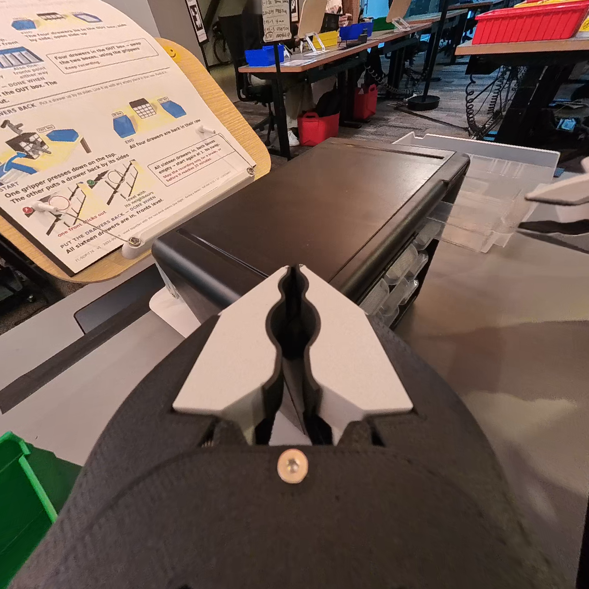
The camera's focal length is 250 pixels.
Estimate depth: point [385, 127]. Say it as you would aloud. two hundred eighty-six centimetres
In this image, which is closer: point [73, 237] or point [231, 276]? point [231, 276]
Please determine whether point [83, 194] is closer to the camera than point [359, 20]. Return a boolean. true
What's the camera's distance to point [297, 172]? Say it as you would aloud. twenty-five centimetres
Quick one: depth of point [548, 455]? Say it as you would aloud. twenty-five centimetres
